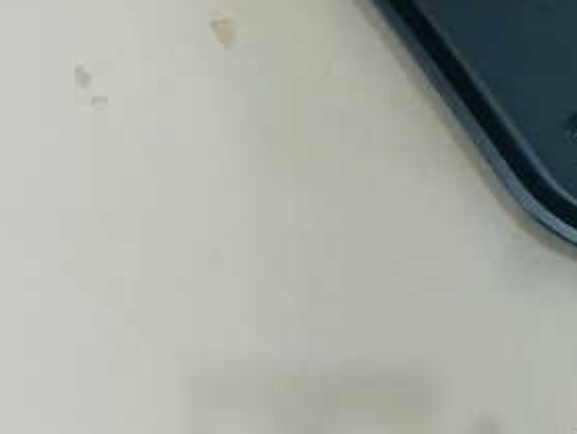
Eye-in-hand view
Q1. How long would a straight line from point (358, 414) to point (428, 293) be (m)?
A1. 0.047 m

Q2. What distance separates point (428, 293) from the camera (m)?
A2. 0.244 m

Q3. Can you tell how far point (358, 414) is from the camera (m)?
A3. 0.243 m

Q4. Range to point (30, 156) (m)?
A4. 0.285 m

Q5. Distance of point (260, 287) relative to point (314, 59) (m)?
A5. 0.083 m

Q6. Depth reading at point (165, 401) (m)?
A6. 0.258 m

Q7. I'd like to know the distance between point (175, 214) and point (30, 156). I need it in m.
A7. 0.068 m

Q8. Can you tell how far point (260, 287) is from the camera (m)?
A8. 0.257 m

